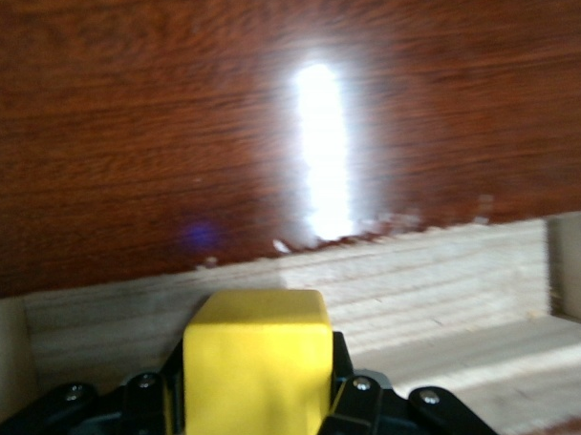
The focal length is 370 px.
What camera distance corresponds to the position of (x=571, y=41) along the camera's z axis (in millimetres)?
127

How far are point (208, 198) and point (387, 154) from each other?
56 millimetres

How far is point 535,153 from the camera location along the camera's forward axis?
0.125m

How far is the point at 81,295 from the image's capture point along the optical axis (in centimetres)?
18.1

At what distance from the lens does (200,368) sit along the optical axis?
12.8 cm

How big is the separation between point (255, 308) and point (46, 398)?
73 millimetres

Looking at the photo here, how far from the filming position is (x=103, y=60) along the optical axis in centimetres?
9.9

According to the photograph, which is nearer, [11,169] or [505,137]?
[11,169]

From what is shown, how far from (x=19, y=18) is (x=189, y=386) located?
12.0 centimetres

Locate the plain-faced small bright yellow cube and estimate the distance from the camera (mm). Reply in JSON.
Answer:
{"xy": [257, 373], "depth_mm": 129}

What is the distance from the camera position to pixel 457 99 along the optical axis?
0.391ft

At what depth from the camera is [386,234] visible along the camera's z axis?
11.6 centimetres

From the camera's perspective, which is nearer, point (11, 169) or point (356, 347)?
point (11, 169)

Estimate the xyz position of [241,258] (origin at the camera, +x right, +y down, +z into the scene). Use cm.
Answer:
(-1.4, 1.2, 10.8)

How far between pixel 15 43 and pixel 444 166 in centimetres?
12.7

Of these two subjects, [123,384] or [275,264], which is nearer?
[123,384]

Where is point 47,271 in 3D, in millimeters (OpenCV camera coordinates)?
(-65, 14, 98)

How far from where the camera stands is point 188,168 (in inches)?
4.10
